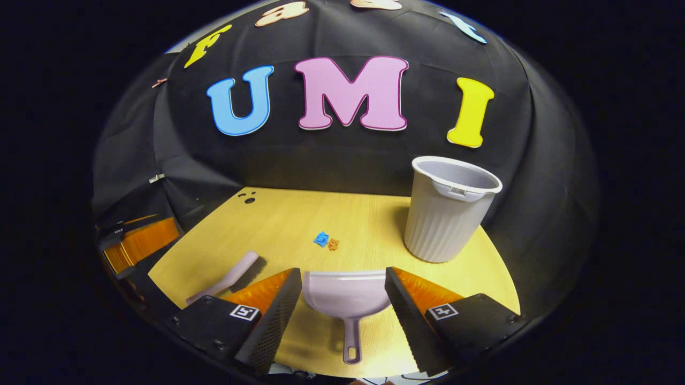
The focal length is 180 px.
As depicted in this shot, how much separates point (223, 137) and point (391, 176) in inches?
31.44

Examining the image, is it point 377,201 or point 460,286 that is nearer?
point 460,286

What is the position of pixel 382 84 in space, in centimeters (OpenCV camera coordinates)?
(13.0, -41.9, 44.1)

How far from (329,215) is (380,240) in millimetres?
218

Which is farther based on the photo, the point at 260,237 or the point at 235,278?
the point at 260,237

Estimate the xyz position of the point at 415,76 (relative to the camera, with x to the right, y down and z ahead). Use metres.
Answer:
(0.241, -0.462, 0.402)

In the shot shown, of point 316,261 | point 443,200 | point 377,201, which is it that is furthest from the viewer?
point 377,201

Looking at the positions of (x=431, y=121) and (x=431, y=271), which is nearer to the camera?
(x=431, y=271)

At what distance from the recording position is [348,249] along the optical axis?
452 millimetres

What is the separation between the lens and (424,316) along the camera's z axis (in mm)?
62

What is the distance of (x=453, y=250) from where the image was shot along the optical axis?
13.16 inches

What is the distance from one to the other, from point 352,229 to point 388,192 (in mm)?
280

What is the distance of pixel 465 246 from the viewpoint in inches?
16.05

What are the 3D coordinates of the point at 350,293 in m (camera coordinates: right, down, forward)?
(0.015, 0.237, 0.314)

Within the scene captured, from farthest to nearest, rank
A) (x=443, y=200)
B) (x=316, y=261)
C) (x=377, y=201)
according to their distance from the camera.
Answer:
(x=377, y=201) > (x=316, y=261) > (x=443, y=200)

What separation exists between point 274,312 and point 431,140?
664 millimetres

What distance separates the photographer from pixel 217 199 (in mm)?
719

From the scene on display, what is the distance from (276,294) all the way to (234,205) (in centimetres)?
74.9

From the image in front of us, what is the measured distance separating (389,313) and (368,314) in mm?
42

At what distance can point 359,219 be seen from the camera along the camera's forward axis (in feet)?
1.92

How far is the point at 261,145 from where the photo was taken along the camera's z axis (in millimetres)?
641

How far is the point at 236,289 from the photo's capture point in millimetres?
296

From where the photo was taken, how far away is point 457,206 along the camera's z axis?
0.27 metres
